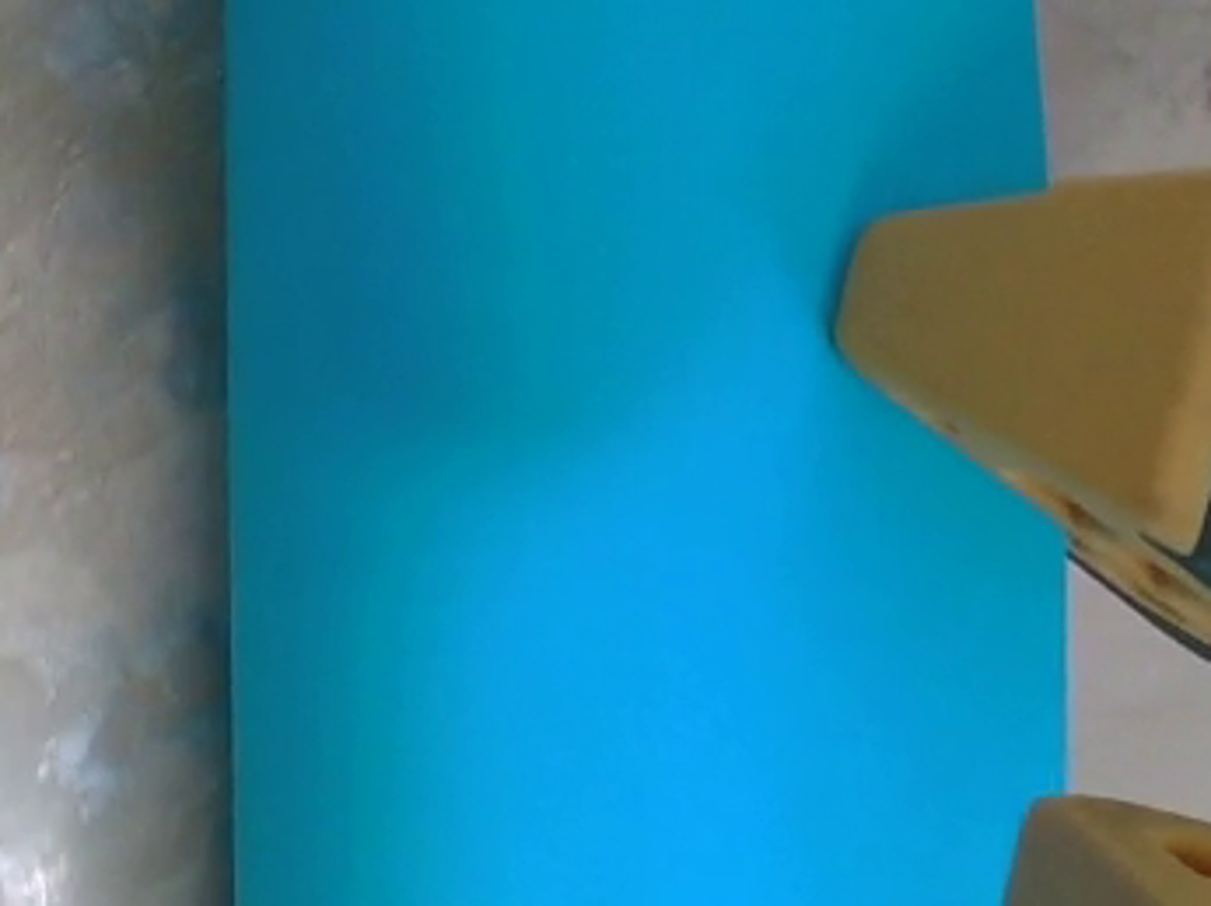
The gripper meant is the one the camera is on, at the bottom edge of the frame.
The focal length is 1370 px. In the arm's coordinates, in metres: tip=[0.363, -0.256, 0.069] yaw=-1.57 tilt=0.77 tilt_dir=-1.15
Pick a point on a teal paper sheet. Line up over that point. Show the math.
Teal paper sheet: pixel (649, 659)
Spot straight below the gripper: (115, 659)
Error right in the picture ≈ 0.039 m
Error up in the picture ≈ 0.001 m
Picture right, in the arm's axes = (cos(yaw), sin(yaw)) = (cos(-1.57), sin(-1.57)) = (0.001, -1.000)
Picture up, in the arm's axes = (-sin(yaw), cos(yaw)) = (1.000, 0.001)
Move = error right × picture right + error up × picture up = 0.039 × (0.001, -1.000) + 0.001 × (1.000, 0.001) = (0.001, -0.039) m
Goal = tip + move = (0.363, -0.256) + (0.001, -0.039) = (0.364, -0.295) m
Distance to move = √(0.001² + (-0.039)²) = 0.039 m
Already lined up (within 0.02 m)? 0.039 ≥ 0.02, so no
